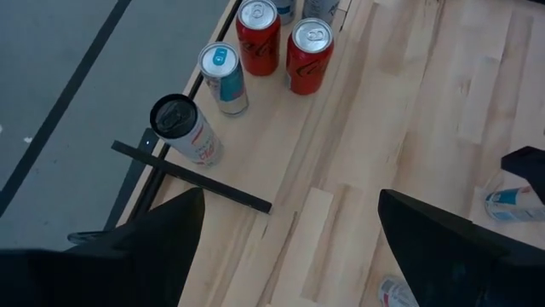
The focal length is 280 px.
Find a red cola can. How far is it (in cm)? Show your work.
Location: (258, 18)
Edge pixels: (238, 37), (279, 37)
Apparent span = 279 - 238 = 41 px
True span ~ 6.0 cm
Depth = focal length * true span / apparent span = 280 * 6.0 / 41 = 41.0 cm
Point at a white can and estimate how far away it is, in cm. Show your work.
Location: (513, 205)
Edge pixels: (514, 188), (514, 221)
Apparent span = 221 - 188 = 33 px
True span ~ 5.1 cm
Depth = focal length * true span / apparent span = 280 * 5.1 / 33 = 43.3 cm
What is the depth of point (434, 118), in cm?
51.9
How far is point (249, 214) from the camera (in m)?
0.478
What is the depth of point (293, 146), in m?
0.462
